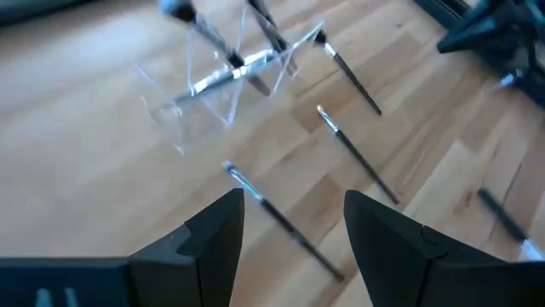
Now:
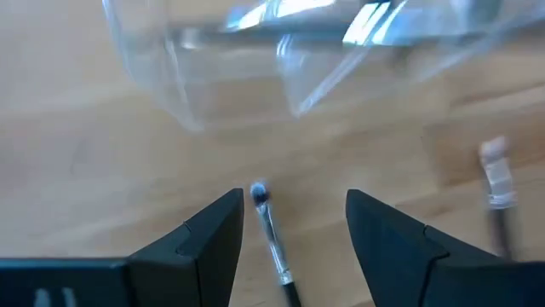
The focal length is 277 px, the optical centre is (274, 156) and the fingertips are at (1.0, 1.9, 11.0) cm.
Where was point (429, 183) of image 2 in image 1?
[303, 133]
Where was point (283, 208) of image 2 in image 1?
[243, 169]
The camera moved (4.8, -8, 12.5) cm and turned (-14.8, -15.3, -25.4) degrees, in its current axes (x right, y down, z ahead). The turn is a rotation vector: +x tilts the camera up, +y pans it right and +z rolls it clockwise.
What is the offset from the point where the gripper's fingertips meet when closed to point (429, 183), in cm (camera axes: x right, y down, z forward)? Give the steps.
Match in image 1: (303, 133)
Lens distortion: small
With the camera's turn undone = (303, 133) rotated by (14.8, 15.3, 25.4) degrees = (409, 90)
Parallax in y = 90 − 183 = -93 px
Pixels from centre = 90 − 156 = -66 px
Depth = (focal length × move down − pixels from centre × move ahead) / parallax = (277 × (-8) − (-66) × 12.5) / (-93) = (-2216 − (-825)) / (-93) = -1391 / (-93) = 15.0 cm
Right of the camera = (x − centre x) × depth / focal length = (429 − 274) × 15.0 / 277 = 8.4 cm
Down from the camera = (y − centre y) × depth / focal length = (183 − 156) × 15.0 / 277 = 1.5 cm
From the fingertips = (right, down, depth) − fingertips = (8.4, 1.5, 15.0) − (1.0, 1.9, 11.0) = (7.4, -0.4, 4.0) cm
Between the fingers? no
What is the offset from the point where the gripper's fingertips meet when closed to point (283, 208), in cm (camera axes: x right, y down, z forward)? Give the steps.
Match in image 1: (243, 169)
Lens distortion: small
With the camera's turn undone = (243, 169) rotated by (14.8, 15.3, 25.4) degrees = (329, 100)
Parallax in y = 100 − 208 = -108 px
Pixels from centre = 100 − 156 = -56 px
Depth = (focal length × move down − pixels from centre × move ahead) / parallax = (277 × (-8) − (-56) × 12.5) / (-108) = (-2216 − (-700)) / (-108) = -1516 / (-108) = 14.0 cm
Right of the camera = (x − centre x) × depth / focal length = (283 − 274) × 14.0 / 277 = 0.5 cm
Down from the camera = (y − centre y) × depth / focal length = (208 − 156) × 14.0 / 277 = 2.6 cm
From the fingertips = (right, down, depth) − fingertips = (0.5, 2.6, 14.0) − (1.0, 1.9, 11.0) = (-0.5, 0.7, 3.0) cm
Between the fingers? no
